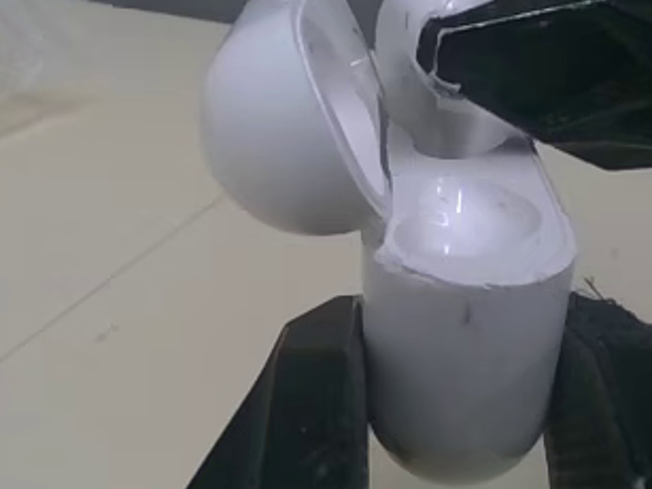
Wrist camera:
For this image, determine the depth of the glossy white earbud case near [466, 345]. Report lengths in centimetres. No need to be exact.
Approx. 7 centimetres
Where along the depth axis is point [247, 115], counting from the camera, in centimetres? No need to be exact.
Approx. 7 centimetres
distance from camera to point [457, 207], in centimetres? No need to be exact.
Approx. 8 centimetres
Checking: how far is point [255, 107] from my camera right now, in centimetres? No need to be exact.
Approx. 7 centimetres
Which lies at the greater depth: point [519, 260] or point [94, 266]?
Point [94, 266]
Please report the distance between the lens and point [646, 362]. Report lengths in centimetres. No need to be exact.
Approx. 7 centimetres
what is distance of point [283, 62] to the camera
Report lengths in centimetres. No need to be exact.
Approx. 7 centimetres
